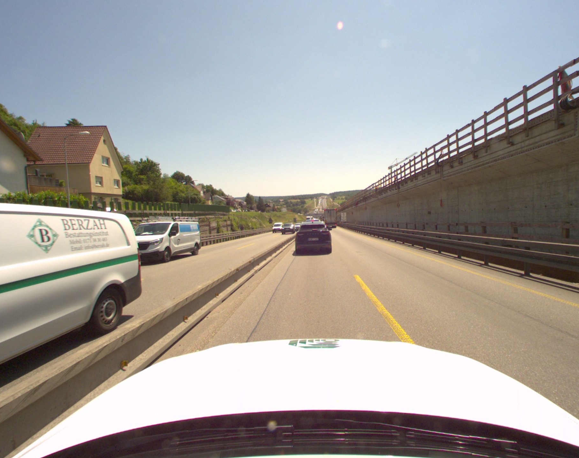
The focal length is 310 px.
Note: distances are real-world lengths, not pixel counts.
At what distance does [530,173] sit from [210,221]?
2784cm

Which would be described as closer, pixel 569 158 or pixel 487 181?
pixel 569 158

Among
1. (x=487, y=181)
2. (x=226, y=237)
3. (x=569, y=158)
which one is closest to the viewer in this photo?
(x=569, y=158)

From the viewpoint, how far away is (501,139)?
487 inches

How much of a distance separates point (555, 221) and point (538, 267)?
3.96 m

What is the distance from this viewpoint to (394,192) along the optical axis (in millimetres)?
30139

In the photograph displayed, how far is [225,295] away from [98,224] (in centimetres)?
263

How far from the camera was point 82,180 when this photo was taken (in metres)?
38.1

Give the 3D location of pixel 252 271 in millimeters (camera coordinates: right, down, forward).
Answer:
(-1070, 1261, 9549)

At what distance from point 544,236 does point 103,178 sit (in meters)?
45.2

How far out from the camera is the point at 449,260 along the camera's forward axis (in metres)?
11.2

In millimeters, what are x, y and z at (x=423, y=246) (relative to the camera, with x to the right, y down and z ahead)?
(7192, 907, 16099)

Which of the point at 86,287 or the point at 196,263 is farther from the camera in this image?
the point at 196,263

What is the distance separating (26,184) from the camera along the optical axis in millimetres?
27496

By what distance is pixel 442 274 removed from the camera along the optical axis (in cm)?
838

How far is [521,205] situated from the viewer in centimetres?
1296

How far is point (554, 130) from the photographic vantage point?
9.60 m

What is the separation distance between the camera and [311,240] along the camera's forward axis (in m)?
14.6

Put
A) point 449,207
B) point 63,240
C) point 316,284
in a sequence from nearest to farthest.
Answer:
point 63,240 → point 316,284 → point 449,207

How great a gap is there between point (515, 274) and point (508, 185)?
7625 millimetres

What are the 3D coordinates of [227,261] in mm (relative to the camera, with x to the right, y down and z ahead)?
(-2654, 1401, 13764)

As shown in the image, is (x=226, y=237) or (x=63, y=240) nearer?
(x=63, y=240)

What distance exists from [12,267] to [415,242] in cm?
1977
